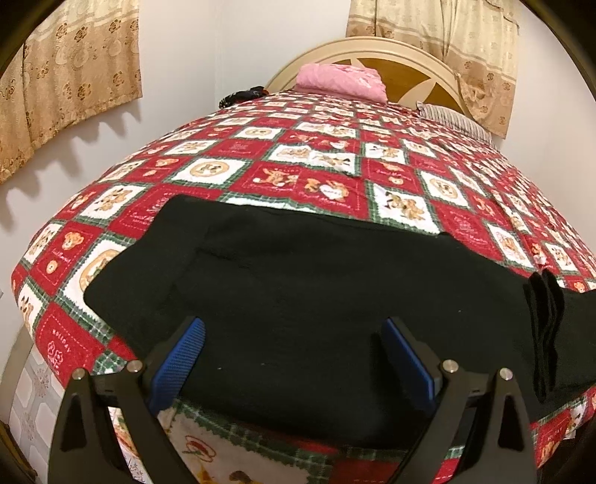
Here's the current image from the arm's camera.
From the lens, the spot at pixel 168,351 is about 7.7 centimetres away.
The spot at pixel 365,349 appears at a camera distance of 10.8 centimetres.
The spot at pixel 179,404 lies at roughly 9.3 centimetres from the camera.
